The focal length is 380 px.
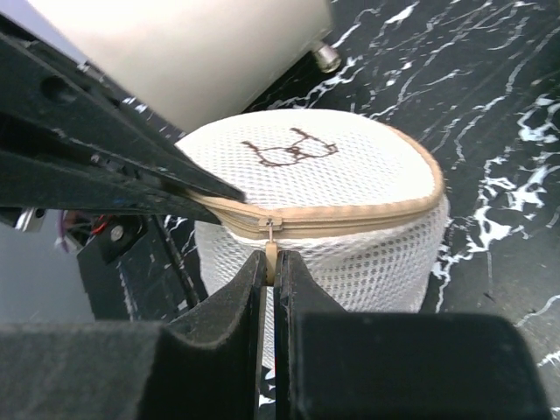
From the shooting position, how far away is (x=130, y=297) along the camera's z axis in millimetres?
426

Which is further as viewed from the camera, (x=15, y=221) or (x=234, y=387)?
(x=15, y=221)

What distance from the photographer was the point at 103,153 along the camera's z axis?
13.3 centimetres

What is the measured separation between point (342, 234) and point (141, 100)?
226mm

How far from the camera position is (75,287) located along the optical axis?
481 mm

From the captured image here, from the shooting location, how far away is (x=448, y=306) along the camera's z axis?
0.266m

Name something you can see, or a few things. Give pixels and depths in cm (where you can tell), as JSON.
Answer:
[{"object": "tan zip band", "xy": [334, 214]}, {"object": "dark-brown line drawing", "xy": [290, 149], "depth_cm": 18.7}]

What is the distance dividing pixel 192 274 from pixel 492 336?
38.3 centimetres

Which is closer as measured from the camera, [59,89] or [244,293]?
[244,293]

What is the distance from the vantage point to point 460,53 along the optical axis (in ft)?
1.104

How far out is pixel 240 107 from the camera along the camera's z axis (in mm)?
376

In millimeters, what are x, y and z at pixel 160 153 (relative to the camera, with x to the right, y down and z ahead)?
(-44, -21, 143)

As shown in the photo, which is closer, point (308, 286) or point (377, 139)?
point (308, 286)

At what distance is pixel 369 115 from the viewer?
1.181 feet

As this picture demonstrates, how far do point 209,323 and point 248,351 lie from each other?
0.012m

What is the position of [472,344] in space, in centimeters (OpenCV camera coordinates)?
(1.7, 1.2, 3.2)

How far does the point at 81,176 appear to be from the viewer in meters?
0.131

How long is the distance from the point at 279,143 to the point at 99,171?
86 mm
